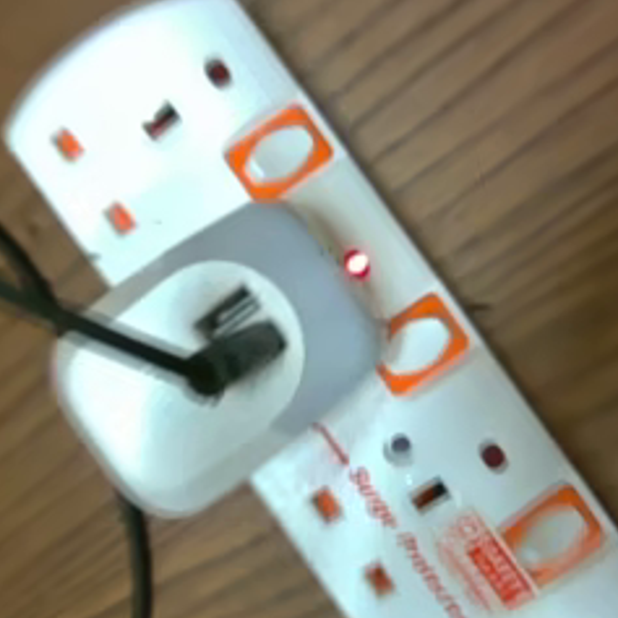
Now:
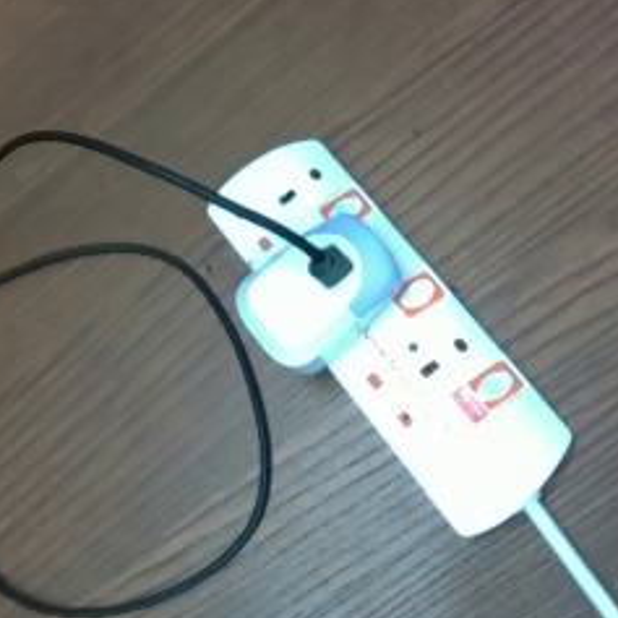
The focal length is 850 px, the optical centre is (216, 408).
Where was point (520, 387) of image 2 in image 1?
[598, 543]
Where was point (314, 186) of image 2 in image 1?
[215, 101]
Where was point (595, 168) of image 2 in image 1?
out of view
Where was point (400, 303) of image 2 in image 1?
[381, 369]
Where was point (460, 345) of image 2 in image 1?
[491, 456]
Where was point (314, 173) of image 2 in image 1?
[215, 69]
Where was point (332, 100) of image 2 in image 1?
out of view
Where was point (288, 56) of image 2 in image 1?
out of view
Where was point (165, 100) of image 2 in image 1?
out of view
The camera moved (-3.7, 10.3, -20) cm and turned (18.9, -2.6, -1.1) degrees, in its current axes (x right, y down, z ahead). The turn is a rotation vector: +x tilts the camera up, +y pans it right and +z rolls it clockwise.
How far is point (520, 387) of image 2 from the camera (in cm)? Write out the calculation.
In image 1: (598, 543)
Lens distortion: small
Corrected for the turn = (598, 543) rotated by (-18.9, 2.6, 1.1) degrees = (690, 875)
Shift in y = 875 - 387 = 488 px
Pixels from centre = 875 - 408 = 467 px
Depth = (focal length · move down - pixels from centre · move ahead) / shift = (850 · 10.3 - 467 · (-20)) / 488 = (8755 - (-9340)) / 488 = 18095 / 488 = 37.1 cm
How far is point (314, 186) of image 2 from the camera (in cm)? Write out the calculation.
In image 1: (215, 101)
Lens distortion: small
Corrected for the turn = (215, 101) rotated by (-18.9, 2.6, 1.1) degrees = (256, 394)
Shift in y = 394 - 186 = 208 px
Pixels from centre = 394 - 408 = -14 px
Depth = (focal length · move down - pixels from centre · move ahead) / shift = (850 · 10.3 - (-14) · (-20)) / 208 = (8755 - 280) / 208 = 8475 / 208 = 40.7 cm
